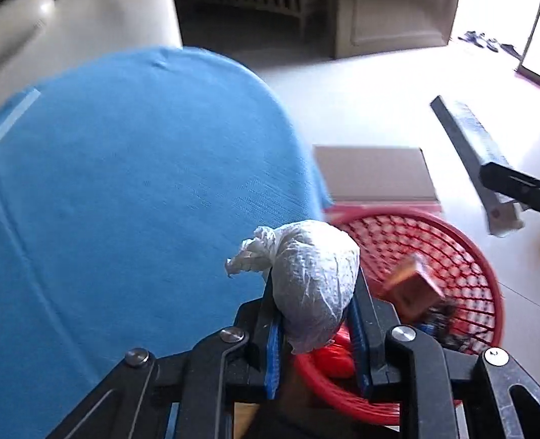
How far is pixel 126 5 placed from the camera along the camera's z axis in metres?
0.620

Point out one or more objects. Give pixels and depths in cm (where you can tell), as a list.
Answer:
- medicine box [474, 143]: 18.4 cm
- red mesh basket [479, 284]
- crumpled white tissue wad [312, 277]: 8.9 cm
- blue-clothed round table [110, 214]: 31.5 cm

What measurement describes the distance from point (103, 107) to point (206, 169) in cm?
26.9

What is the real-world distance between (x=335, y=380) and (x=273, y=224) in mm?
184

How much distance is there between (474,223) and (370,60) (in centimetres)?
111.7

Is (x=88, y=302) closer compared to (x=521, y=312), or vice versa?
(x=88, y=302)

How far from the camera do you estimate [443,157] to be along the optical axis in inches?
42.56

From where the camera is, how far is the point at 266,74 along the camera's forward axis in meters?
1.509

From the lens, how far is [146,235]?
29.5 cm

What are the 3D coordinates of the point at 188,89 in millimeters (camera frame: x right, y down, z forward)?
(-131, -195, 436)

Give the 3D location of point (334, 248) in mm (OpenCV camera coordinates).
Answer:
(20, 9, 95)

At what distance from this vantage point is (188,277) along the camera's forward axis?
266 mm

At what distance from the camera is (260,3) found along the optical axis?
5.529 ft

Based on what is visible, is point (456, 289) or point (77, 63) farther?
point (77, 63)

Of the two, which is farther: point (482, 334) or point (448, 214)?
point (448, 214)

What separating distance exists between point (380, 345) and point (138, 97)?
1.632ft

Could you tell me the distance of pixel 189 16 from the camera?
2.187m

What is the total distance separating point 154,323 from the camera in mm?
244
